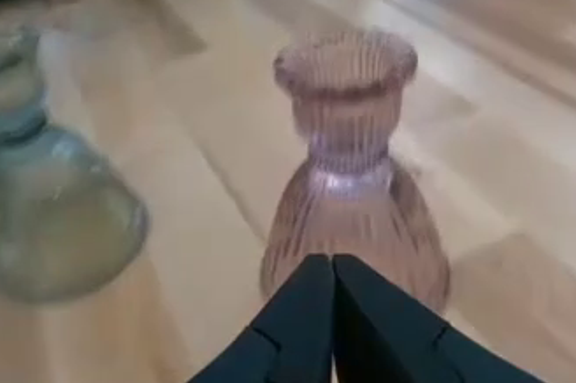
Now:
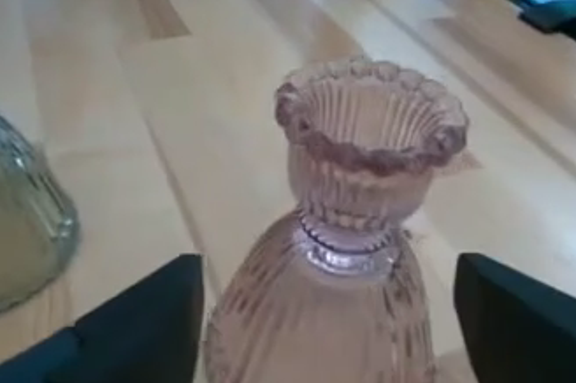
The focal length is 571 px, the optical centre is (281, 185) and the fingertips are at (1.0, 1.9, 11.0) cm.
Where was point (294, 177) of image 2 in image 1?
[299, 126]
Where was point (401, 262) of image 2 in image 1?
[399, 176]
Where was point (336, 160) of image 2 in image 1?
[323, 96]
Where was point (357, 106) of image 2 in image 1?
[337, 61]
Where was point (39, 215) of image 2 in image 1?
[116, 208]
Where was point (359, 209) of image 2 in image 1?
[351, 137]
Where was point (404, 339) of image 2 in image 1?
[411, 240]
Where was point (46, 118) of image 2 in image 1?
[103, 136]
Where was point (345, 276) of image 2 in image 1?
[356, 193]
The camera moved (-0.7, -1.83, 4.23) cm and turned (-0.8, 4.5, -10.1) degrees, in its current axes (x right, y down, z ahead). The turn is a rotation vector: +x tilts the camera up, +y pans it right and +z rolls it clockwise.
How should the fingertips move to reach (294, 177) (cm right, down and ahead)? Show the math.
Match in image 1: (299, 126)
Lens distortion: small
Without the rotation = (299, 126) rotated by (0.8, -4.5, 10.1) degrees = (265, 118)
Disparity in y = 118 - 177 = -59 px
Pixels from centre = 118 - 185 = -67 px
Depth = (focal length · move down - pixels from centre · move ahead) / disparity = (571 · (-1.83) - (-67) · 4.23) / (-59) = (-1044.93 - (-283.41)) / (-59) = -761.52 / (-59) = 12.9 cm
Right of the camera = (x - centre x) · depth / focal length = (294 - 281) · 12.9 / 571 = 0.3 cm
Down from the camera = (y - centre y) · depth / focal length = (177 - 185) · 12.9 / 571 = -0.2 cm
Offset = (right, down, depth) - fingertips = (0.3, -0.2, 12.9) - (1.0, 1.9, 11.0) = (-0.7, -2.1, 1.9) cm
Would closing now pinch that exact spot? no
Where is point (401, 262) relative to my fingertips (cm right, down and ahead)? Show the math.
Match in image 1: (399, 176)
Lens distortion: small
Without the rotation = (399, 176) rotated by (0.8, -4.5, 10.1) degrees = (354, 185)
Disparity in y = 185 - 262 = -77 px
Pixels from centre = 185 - 185 = 0 px
Depth = (focal length · move down - pixels from centre · move ahead) / disparity = (571 · (-1.83) - 0 · 4.23) / (-77) = (-1044.93 - 0) / (-77) = -1044.93 / (-77) = 13.6 cm
Right of the camera = (x - centre x) · depth / focal length = (401 - 281) · 13.6 / 571 = 2.9 cm
Down from the camera = (y - centre y) · depth / focal length = (262 - 185) · 13.6 / 571 = 1.8 cm
Offset = (right, down, depth) - fingertips = (2.9, 1.8, 13.6) - (1.0, 1.9, 11.0) = (1.9, -0.1, 2.6) cm
Would closing now pinch that exact spot? no
